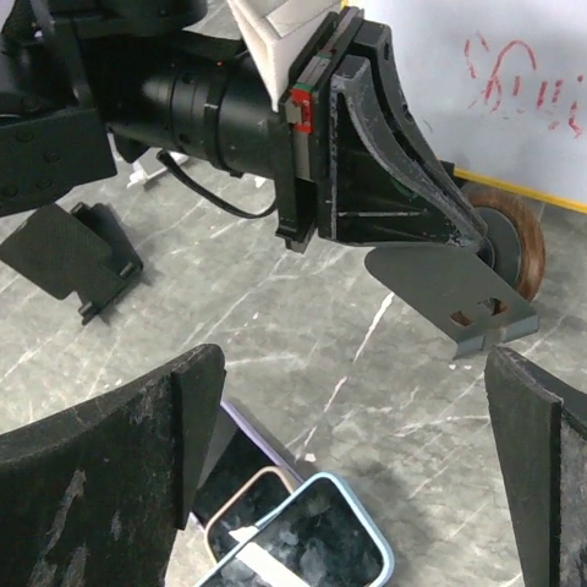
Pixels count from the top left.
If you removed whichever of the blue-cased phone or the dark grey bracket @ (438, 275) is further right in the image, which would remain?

the blue-cased phone

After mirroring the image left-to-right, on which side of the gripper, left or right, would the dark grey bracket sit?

left

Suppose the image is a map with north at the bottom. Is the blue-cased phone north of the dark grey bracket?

yes

